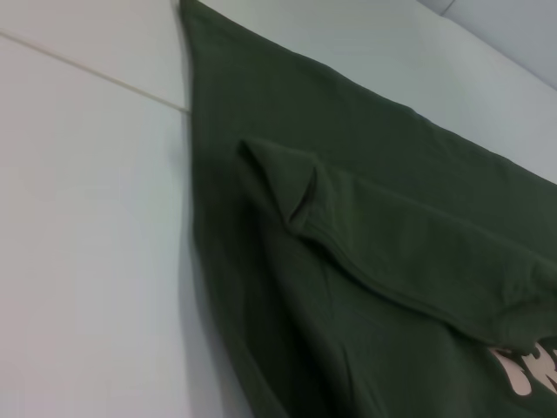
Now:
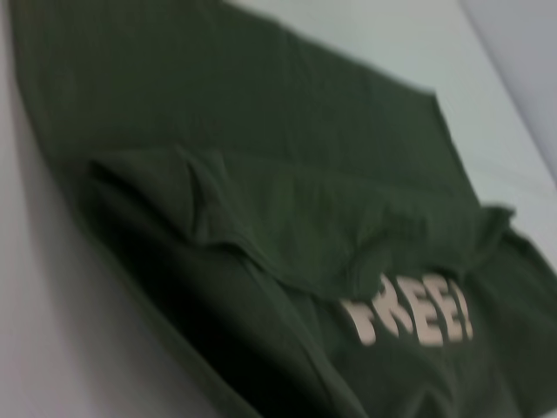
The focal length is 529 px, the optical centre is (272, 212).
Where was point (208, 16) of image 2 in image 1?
[359, 138]
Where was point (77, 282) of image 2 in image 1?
[241, 396]
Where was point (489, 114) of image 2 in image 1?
out of view
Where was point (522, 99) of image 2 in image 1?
out of view
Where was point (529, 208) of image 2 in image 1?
out of view
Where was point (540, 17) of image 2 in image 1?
out of view
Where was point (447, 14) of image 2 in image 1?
out of view
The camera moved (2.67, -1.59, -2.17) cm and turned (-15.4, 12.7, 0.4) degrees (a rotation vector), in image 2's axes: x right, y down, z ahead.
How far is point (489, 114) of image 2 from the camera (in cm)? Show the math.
Same point in image 1: out of view, so can't triangulate
Estimated depth: about 87.1 cm
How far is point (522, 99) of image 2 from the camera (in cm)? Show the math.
Same point in image 1: out of view, so can't triangulate
Estimated depth: about 98.7 cm
